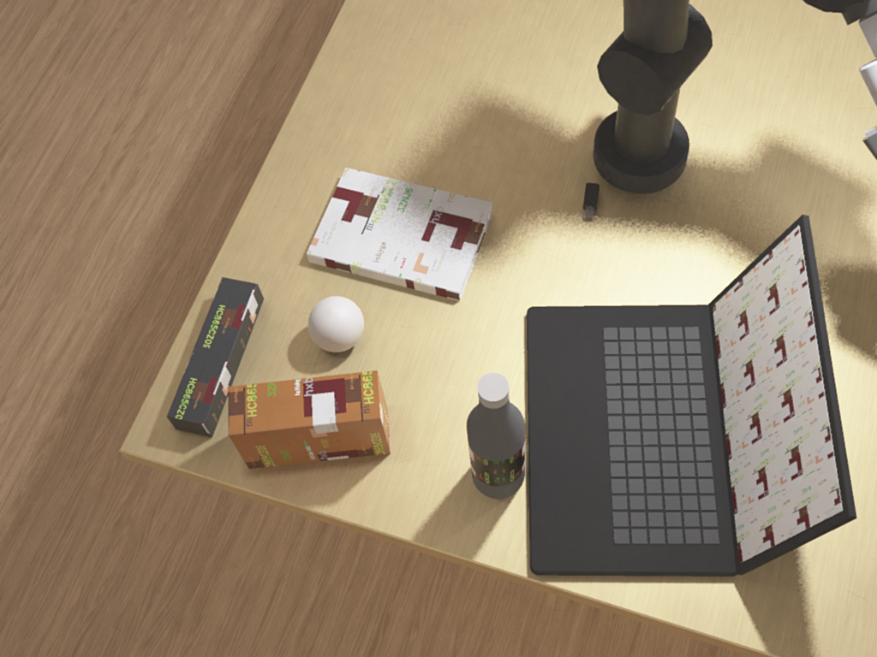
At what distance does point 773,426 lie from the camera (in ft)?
3.725

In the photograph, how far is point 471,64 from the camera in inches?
60.31

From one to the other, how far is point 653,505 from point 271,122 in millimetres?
1535

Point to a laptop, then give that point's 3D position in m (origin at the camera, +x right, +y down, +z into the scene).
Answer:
[687, 428], at (0.280, 0.112, 1.242)

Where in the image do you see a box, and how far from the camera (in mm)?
[216,358], 1297 mm

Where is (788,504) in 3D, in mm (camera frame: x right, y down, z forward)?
(345, 174, 1088)

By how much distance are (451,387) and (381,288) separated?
16.3 centimetres

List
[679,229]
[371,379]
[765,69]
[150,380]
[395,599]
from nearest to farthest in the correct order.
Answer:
[371,379], [679,229], [765,69], [395,599], [150,380]

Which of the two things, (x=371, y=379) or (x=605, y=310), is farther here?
(x=605, y=310)

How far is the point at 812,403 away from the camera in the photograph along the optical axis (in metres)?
1.075

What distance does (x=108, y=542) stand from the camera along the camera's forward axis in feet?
6.618

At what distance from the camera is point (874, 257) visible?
1343mm

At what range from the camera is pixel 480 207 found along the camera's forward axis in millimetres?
1394

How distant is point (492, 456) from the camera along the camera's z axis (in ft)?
3.672

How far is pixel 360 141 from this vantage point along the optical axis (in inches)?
58.33

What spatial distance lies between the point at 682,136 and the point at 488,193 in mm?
257

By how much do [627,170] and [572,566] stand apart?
508 mm

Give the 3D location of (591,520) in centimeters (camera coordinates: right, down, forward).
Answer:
(16.6, 20.9, 120.0)

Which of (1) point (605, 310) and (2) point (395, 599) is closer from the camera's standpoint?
(1) point (605, 310)
